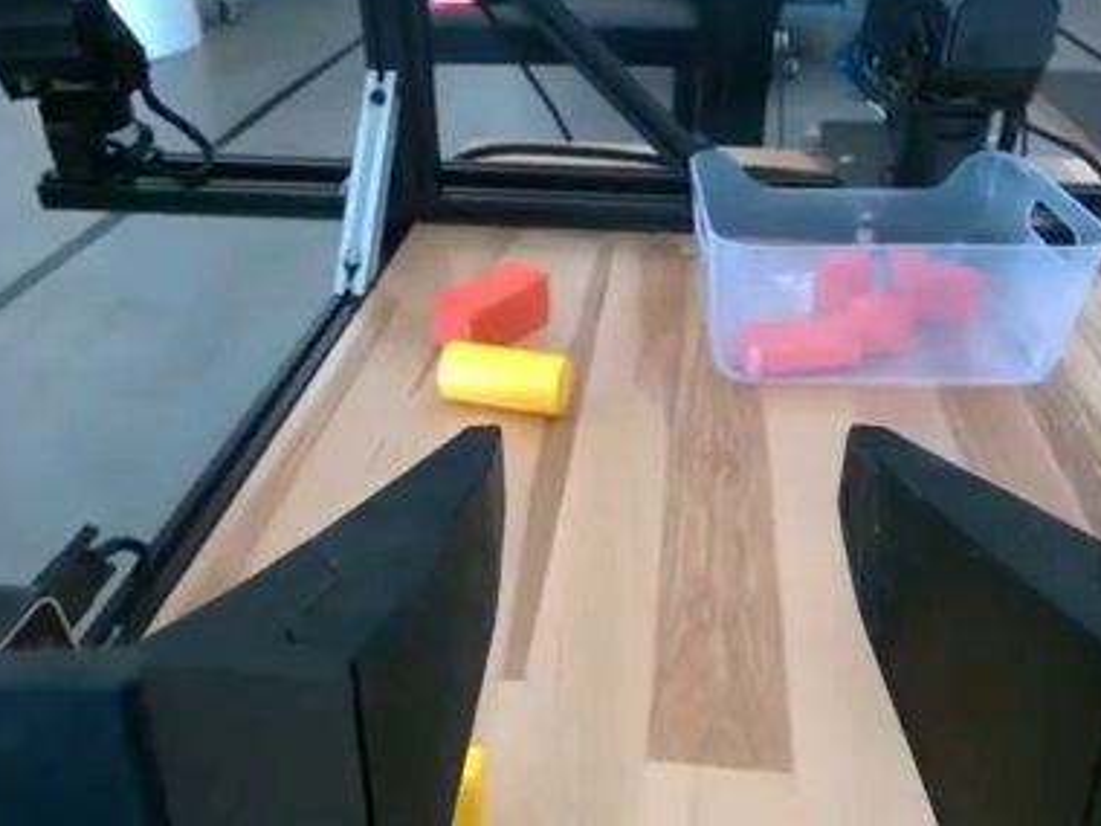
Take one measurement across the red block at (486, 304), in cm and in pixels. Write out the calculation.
Real size ≈ 6.4 cm
Endpoints: (436, 304), (549, 304)
Size in the image = 549 - 436 = 113 px
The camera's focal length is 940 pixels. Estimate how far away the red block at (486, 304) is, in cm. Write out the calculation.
Depth = focal length · real size / size in the image = 940 · 6.4 / 113 = 53.2 cm
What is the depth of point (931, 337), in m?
0.460
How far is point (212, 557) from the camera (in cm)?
37.7
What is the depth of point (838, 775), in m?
0.291
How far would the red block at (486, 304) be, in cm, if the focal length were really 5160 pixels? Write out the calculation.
Depth = focal length · real size / size in the image = 5160 · 6.4 / 113 = 292.2 cm
